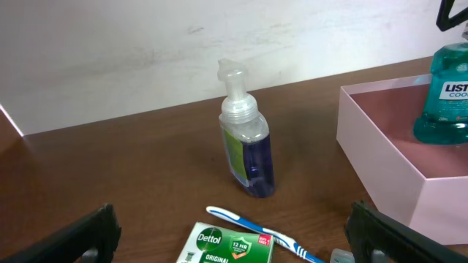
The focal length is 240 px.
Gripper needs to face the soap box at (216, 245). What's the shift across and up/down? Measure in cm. 1.7 cm left and 13.2 cm down.
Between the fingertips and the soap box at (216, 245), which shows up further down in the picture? The soap box at (216, 245) is further down in the picture.
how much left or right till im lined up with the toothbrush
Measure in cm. My estimate is 2.0 cm left.
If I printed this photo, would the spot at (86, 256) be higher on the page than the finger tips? No.
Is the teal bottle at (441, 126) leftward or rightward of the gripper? Right, no doubt.
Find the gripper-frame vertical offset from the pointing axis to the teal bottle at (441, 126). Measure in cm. Shift 6.2 cm down.
